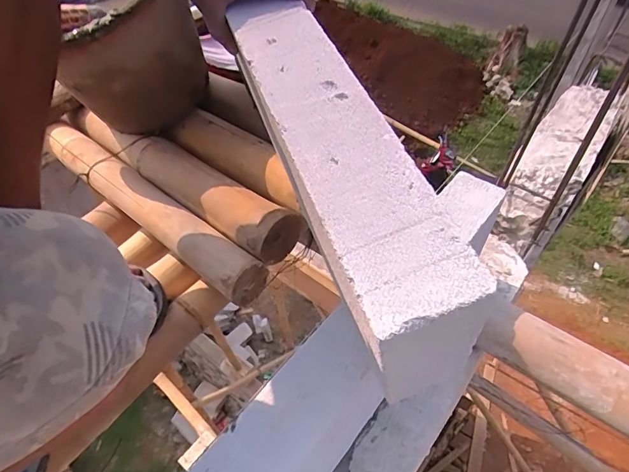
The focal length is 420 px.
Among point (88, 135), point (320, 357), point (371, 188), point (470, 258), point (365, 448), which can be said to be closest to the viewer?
point (470, 258)

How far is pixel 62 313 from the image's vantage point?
0.192 m

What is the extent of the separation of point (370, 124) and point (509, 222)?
0.705 meters

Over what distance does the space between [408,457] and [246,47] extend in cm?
53.1

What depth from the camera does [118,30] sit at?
1.642ft

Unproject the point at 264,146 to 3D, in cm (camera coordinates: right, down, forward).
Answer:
(-7.1, -12.6, 60.1)

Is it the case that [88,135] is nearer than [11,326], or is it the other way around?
[11,326]

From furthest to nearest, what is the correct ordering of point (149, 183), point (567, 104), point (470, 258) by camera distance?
point (567, 104) > point (149, 183) > point (470, 258)

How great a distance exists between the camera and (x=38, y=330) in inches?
7.19

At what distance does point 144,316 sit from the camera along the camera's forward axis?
8.85 inches

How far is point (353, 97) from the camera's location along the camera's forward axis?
332 millimetres

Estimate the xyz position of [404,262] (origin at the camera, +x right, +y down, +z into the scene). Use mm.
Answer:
(53, 15, 251)

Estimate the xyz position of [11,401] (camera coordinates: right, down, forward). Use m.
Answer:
(-0.132, 0.072, 0.183)

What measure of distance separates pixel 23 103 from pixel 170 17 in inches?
10.21

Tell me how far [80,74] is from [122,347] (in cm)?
47.1

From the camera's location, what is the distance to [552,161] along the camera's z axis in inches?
36.33

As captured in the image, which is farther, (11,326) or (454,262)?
(454,262)

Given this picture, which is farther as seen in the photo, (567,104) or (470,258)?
(567,104)

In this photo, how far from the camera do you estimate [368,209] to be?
0.274 metres

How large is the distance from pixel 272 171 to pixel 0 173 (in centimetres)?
30.3

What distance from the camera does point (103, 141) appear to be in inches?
27.27

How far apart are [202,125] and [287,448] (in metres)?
0.482

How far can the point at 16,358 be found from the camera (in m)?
0.178
